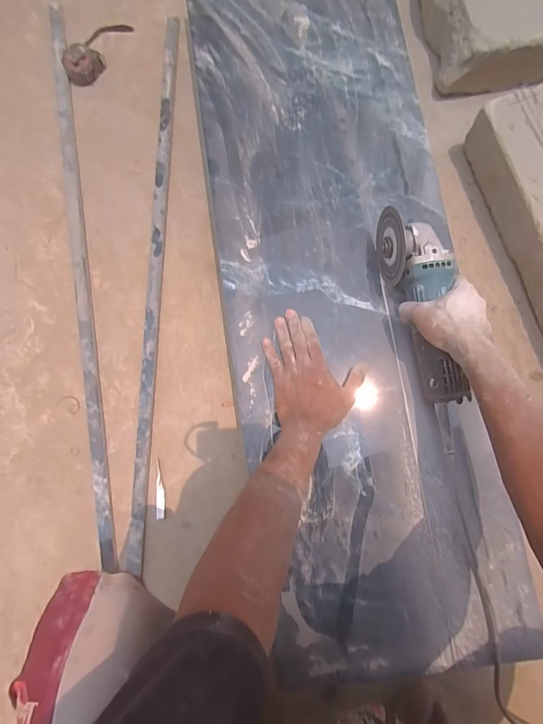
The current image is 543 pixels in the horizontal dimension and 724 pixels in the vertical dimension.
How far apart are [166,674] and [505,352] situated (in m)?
0.683

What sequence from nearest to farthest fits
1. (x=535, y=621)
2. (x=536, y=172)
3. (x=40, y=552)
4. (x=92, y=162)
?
(x=535, y=621)
(x=536, y=172)
(x=40, y=552)
(x=92, y=162)

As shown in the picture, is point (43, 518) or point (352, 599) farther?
point (43, 518)

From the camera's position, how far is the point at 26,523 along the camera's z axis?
0.676 m

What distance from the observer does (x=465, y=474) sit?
0.543 metres

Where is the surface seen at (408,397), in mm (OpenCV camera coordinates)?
(198, 52, 563)

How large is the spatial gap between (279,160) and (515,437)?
1.704 feet

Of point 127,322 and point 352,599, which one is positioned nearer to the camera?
point 352,599

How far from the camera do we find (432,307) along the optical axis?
1.588 ft

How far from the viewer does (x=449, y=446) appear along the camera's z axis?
51.4 cm

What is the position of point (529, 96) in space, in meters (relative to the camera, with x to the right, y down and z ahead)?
(0.410, -0.423, 0.619)

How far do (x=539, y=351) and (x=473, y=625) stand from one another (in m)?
0.442

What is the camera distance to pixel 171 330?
28.20 inches

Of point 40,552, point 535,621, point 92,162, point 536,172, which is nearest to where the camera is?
point 535,621

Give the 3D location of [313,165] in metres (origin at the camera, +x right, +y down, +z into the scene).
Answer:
(0.067, -0.313, 0.621)

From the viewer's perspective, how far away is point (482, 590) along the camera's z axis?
0.520m

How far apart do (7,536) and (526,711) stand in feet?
2.873

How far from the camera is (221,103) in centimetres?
64.6

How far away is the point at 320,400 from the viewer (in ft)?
1.734

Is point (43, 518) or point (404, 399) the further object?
point (43, 518)

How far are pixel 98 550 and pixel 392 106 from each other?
879 millimetres

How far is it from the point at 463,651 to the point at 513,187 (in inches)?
26.93

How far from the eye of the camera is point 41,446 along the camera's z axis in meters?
0.692
